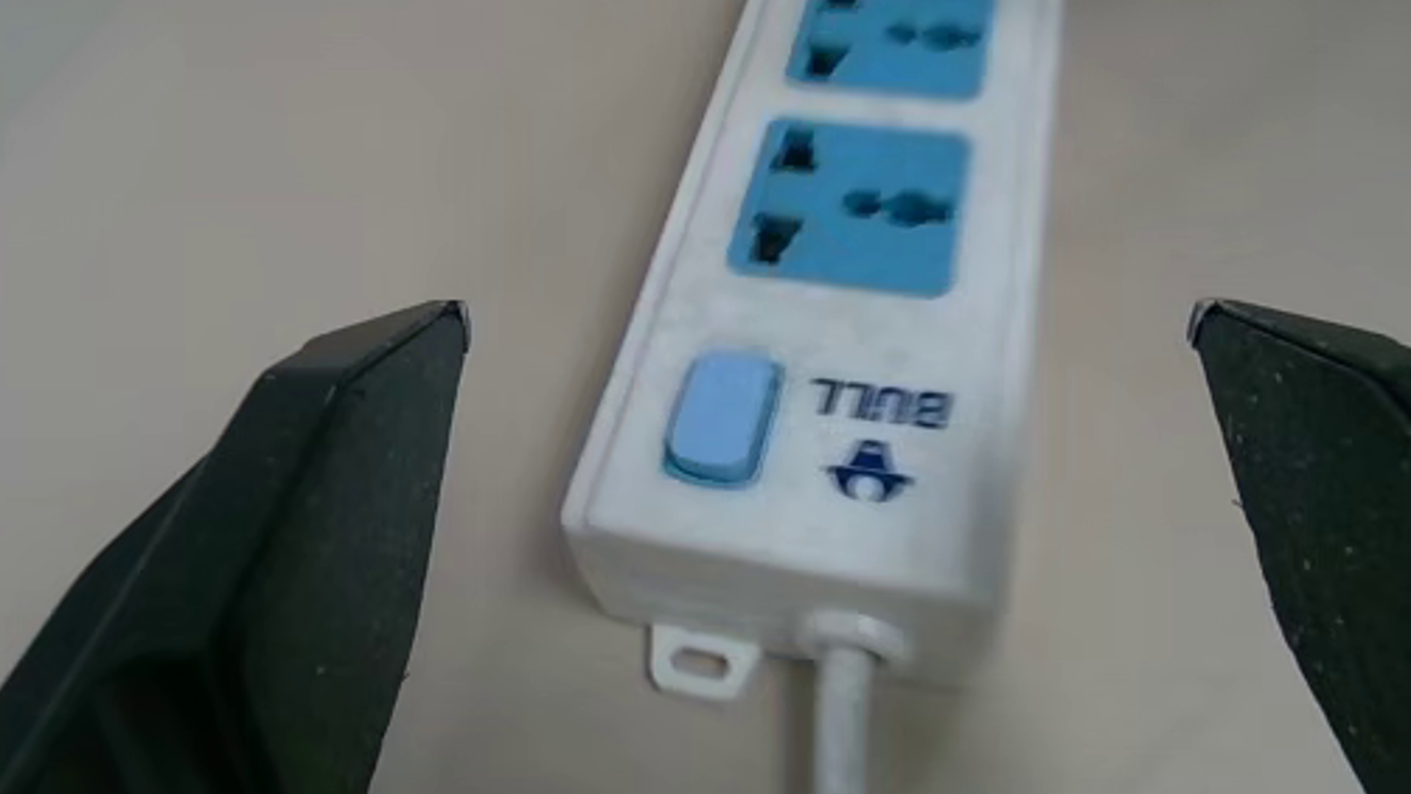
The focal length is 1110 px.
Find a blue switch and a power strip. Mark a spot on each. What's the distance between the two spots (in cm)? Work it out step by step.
Blue switch: pixel (727, 402), depth ~ 14.6 cm
Power strip: pixel (809, 453), depth ~ 14.3 cm
Gap across the image ~ 1.2 cm
Depth gap = 14.6 - 14.3 = 0.3 cm
Straight-line distance = sqrt(gap across the image**2 + depth gap**2) = sqrt(1.2**2 + 0.3**2) = 1.2 cm
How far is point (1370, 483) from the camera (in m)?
0.076
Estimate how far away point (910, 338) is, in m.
0.153
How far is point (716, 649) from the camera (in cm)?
15.3
